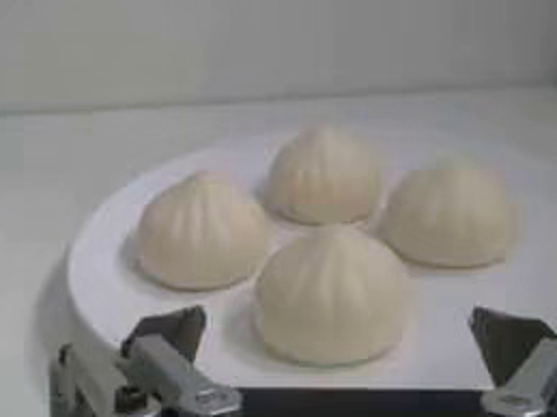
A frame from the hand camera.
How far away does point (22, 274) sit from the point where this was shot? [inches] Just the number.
17.3
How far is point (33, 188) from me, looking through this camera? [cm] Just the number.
55.7
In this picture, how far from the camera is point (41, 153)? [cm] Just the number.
62.4
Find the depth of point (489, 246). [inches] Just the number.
15.5
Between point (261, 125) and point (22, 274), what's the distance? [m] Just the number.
0.287
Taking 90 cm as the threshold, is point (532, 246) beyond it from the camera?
no
